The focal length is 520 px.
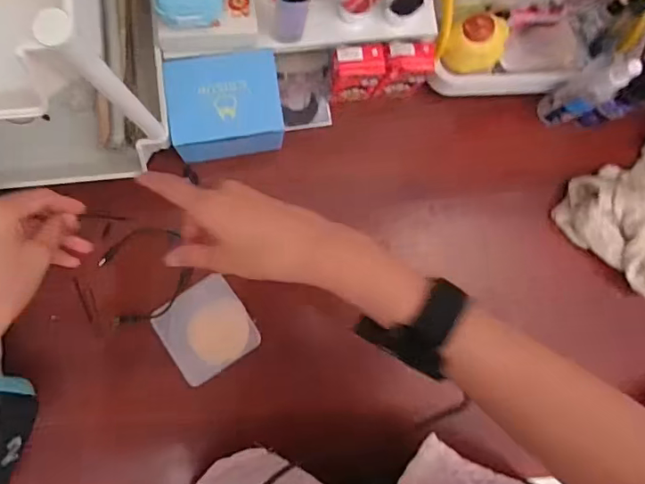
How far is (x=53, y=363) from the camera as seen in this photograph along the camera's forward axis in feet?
1.862

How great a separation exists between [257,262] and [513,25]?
454 millimetres

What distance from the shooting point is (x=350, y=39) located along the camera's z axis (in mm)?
563

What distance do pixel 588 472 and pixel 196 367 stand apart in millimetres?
386

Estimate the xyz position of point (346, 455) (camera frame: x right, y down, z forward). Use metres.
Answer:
(0.023, 0.232, 0.582)

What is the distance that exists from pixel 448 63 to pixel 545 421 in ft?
1.400

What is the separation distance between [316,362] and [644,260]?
39.1 centimetres

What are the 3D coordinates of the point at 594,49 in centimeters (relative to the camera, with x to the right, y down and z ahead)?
(32.0, -23.0, 64.4)

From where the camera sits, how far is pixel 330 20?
1.801ft

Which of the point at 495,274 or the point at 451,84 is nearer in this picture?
the point at 451,84

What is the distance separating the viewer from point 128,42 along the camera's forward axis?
0.513 meters

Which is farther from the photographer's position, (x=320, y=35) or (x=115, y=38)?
(x=320, y=35)

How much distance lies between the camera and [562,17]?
635 mm

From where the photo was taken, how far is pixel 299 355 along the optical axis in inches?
24.38

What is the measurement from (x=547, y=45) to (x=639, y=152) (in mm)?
171

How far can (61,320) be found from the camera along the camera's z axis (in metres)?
0.568

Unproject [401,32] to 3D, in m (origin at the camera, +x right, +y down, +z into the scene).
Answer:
(0.083, -0.227, 0.562)

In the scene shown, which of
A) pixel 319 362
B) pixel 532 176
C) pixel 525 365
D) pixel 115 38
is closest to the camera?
pixel 525 365

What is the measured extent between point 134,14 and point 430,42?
32.2 centimetres

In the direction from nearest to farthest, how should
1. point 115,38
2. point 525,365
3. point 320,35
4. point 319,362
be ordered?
point 525,365 < point 115,38 < point 320,35 < point 319,362

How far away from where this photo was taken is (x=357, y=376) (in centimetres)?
58.9

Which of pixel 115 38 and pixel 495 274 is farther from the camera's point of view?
pixel 495 274

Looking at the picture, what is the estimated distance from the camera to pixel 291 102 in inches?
24.28
